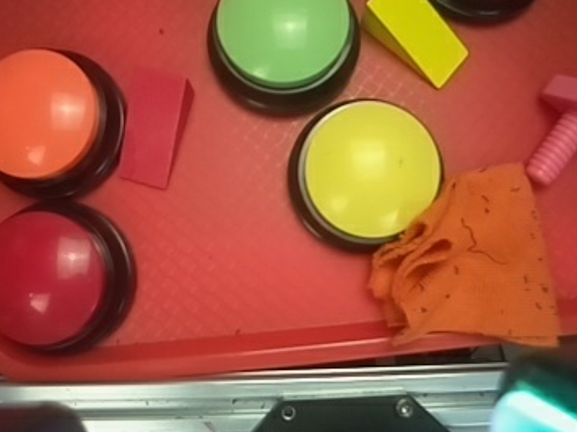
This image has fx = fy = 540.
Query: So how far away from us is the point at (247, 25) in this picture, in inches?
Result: around 11.3 in
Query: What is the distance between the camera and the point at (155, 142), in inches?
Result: around 11.9 in
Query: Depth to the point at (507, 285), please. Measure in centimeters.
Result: around 27.2 cm
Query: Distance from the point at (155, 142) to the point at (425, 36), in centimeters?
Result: around 16.4 cm
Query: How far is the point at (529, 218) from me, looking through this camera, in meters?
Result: around 0.295 m
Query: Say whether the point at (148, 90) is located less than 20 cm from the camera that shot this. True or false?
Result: false
